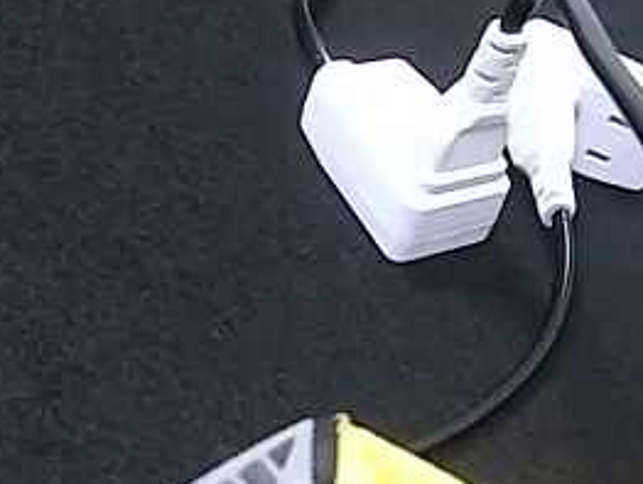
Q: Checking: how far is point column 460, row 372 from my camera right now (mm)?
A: The depth is 229 millimeters.
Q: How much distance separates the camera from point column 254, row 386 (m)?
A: Depth: 0.211 meters.
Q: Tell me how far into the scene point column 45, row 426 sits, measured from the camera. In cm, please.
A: Estimated at 19.2 centimeters.
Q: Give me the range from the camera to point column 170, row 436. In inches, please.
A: Its depth is about 7.8 inches.
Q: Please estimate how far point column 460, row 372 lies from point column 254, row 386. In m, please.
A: Estimated: 0.046 meters.
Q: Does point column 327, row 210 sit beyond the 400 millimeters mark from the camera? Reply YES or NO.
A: NO.
